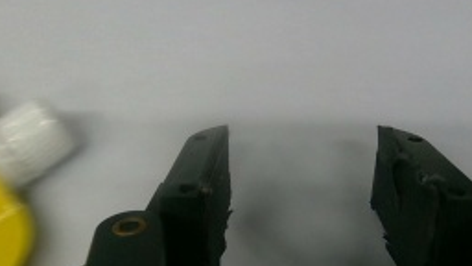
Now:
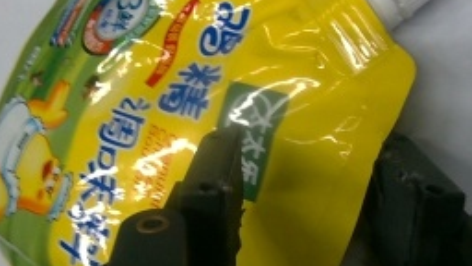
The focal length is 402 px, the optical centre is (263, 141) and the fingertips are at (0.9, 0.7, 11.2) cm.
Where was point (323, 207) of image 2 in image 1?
out of view
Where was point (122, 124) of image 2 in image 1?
out of view
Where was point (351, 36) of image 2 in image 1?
out of view
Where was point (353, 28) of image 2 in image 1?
out of view
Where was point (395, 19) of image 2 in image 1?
[25, 178]
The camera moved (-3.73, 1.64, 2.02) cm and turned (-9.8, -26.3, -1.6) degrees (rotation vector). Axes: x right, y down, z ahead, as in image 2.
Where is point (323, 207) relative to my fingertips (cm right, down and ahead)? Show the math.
Match in image 1: out of view, so can't triangulate
Depth by eye ≈ 9.1 cm
Right of the camera = (x - centre x) × depth / focal length = (323 - 263) × 9.1 / 402 = 1.4 cm
Down from the camera = (y - centre y) × depth / focal length = (207 - 141) × 9.1 / 402 = 1.5 cm
Offset = (right, down, depth) - fingertips = (1.4, 1.5, 9.1) - (0.9, 0.7, 11.2) = (0.5, 0.8, -2.1) cm
Would closing now pinch that exact spot? yes
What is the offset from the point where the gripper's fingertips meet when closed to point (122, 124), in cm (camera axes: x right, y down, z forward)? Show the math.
Match in image 1: out of view, so can't triangulate
Depth by eye ≈ 13.6 cm
Right of the camera = (x - centre x) × depth / focal length = (122 - 263) × 13.6 / 402 = -4.8 cm
Down from the camera = (y - centre y) × depth / focal length = (124 - 141) × 13.6 / 402 = -0.6 cm
Offset = (right, down, depth) - fingertips = (-4.8, -0.6, 13.6) - (0.9, 0.7, 11.2) = (-5.7, -1.3, 2.4) cm
Would closing now pinch that exact spot? no
